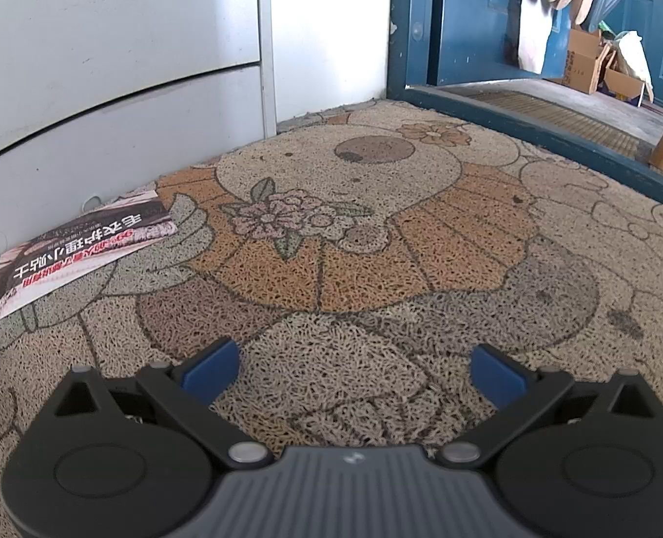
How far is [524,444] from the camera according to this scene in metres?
0.054

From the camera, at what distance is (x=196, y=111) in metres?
0.299

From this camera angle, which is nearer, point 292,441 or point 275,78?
point 292,441

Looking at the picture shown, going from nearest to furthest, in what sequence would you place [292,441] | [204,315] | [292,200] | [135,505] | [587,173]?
[135,505] → [292,441] → [204,315] → [292,200] → [587,173]

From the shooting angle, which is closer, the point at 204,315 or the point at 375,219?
the point at 204,315

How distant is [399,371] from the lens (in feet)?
0.487

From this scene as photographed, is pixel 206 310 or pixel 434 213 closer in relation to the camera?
pixel 206 310

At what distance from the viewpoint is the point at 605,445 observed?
4.7 centimetres

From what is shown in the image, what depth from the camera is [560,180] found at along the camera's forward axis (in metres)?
0.295

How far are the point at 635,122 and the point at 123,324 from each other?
1433mm

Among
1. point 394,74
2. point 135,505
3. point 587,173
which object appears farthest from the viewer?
point 394,74

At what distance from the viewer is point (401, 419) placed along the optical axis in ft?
0.428

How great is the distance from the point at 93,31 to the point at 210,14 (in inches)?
4.24

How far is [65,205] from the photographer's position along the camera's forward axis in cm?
24.9

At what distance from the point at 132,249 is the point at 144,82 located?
14.9cm

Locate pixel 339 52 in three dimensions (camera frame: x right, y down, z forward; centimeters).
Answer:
(0.6, -28.0, 41.1)

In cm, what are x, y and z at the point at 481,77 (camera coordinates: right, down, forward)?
(30.5, -39.6, 62.7)

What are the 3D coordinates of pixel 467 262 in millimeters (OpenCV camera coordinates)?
(80, -4, 203)

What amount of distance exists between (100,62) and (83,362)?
227 millimetres

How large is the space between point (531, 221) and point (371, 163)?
146 millimetres

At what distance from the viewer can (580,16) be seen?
1.772 ft

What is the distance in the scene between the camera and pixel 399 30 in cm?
43.7

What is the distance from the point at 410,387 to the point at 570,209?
0.738 ft
